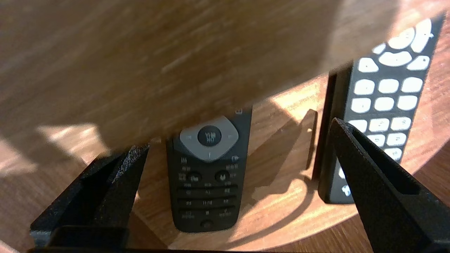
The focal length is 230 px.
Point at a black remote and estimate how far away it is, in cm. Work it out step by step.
Pixel: (206, 151)
Opposite edges: (168, 170), (244, 170)
Apparent size = 244 − 168 = 76 px
Real size ≈ 4.7 cm
Depth = focal length × real size ÷ apparent size = 230 × 4.7 ÷ 76 = 14.2 cm
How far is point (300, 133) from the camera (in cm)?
15.8
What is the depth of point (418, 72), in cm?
12.7
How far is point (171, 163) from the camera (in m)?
0.137
